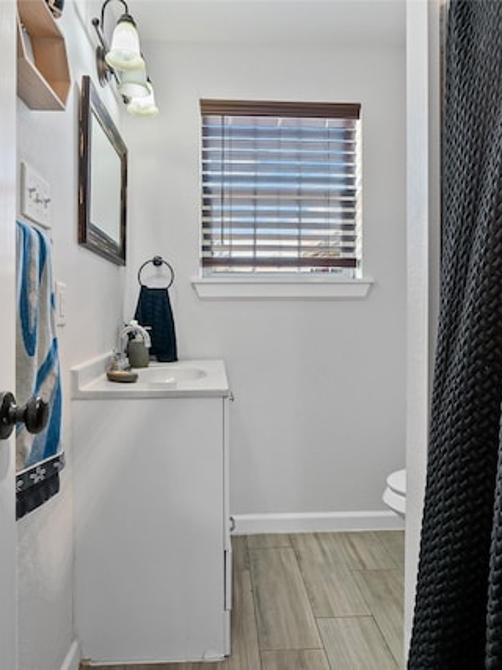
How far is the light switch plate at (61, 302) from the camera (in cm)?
144.1
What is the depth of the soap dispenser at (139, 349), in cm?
218.0
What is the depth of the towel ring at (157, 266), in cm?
254.5
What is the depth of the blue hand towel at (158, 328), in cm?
244.3
